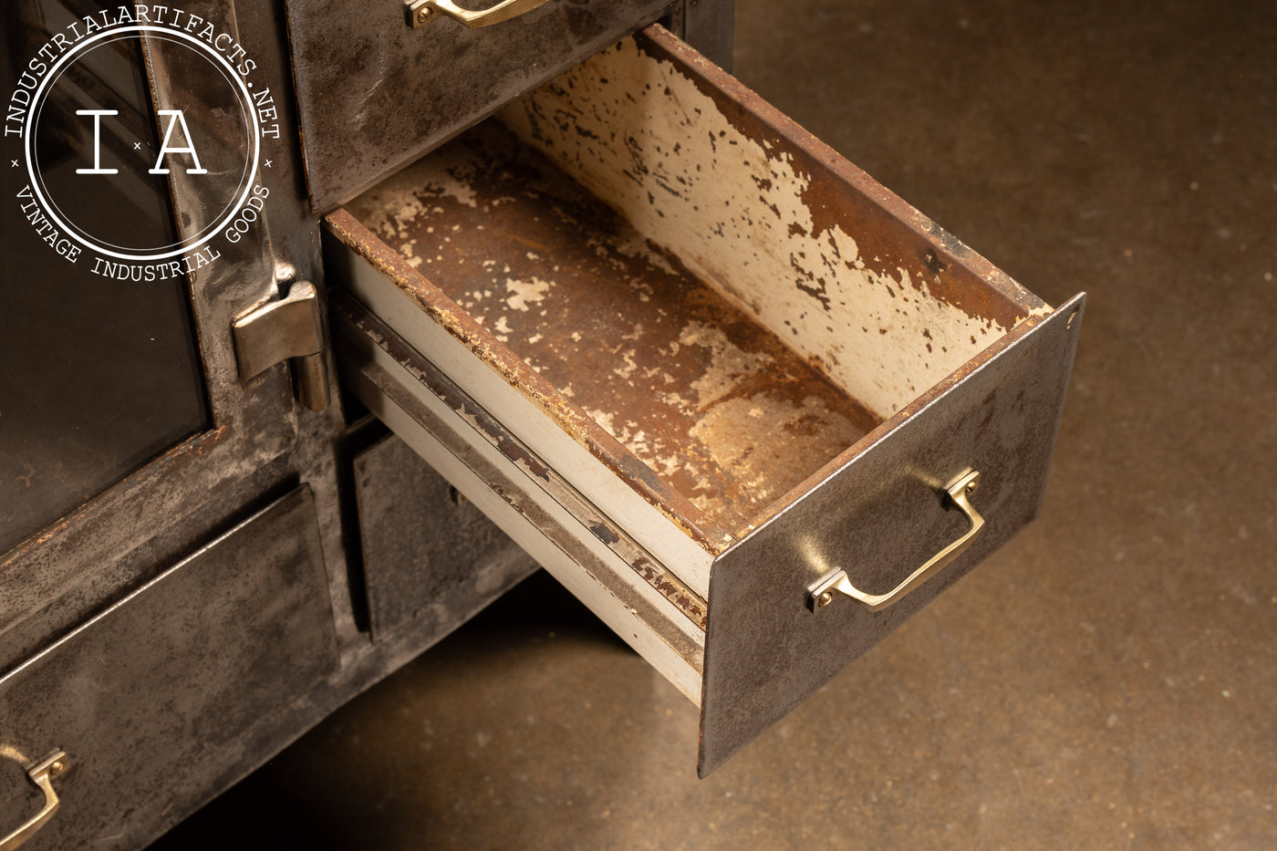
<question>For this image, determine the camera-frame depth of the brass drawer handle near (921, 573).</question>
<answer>~1.26 m.</answer>
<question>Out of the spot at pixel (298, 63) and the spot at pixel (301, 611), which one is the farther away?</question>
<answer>The spot at pixel (301, 611).</answer>
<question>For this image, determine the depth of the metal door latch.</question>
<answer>~1.29 m.</answer>
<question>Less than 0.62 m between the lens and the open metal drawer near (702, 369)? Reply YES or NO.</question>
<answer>NO.</answer>
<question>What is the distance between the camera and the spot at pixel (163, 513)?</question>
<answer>~1.30 m.</answer>
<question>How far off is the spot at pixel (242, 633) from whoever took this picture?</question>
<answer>~1.44 m.</answer>
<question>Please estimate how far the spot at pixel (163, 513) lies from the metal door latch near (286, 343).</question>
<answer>~0.11 m.</answer>
